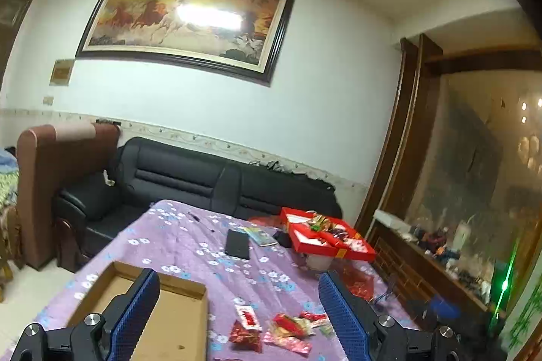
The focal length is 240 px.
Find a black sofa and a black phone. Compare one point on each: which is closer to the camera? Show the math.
Black sofa: pixel (204, 182), depth: about 173.2 cm
Black phone: pixel (237, 244), depth: about 74.1 cm
Comparison: 74.1 < 173.2
Answer: black phone
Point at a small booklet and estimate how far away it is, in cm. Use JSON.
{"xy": [261, 236], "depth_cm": 84.7}
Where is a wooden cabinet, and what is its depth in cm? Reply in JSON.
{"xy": [424, 268], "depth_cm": 96.7}
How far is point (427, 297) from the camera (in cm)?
87.8
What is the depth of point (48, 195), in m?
1.09
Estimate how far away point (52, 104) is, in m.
1.66
